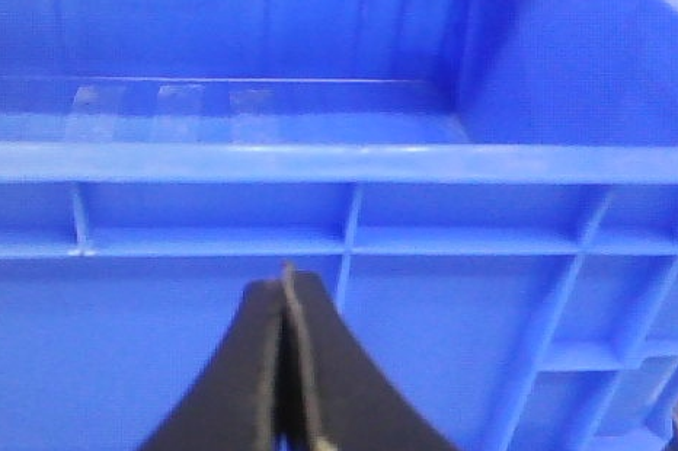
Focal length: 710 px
Input: Current distance from fingertips to the empty blue crate at (248,168)? Roughly is fine.
Output: 6 cm
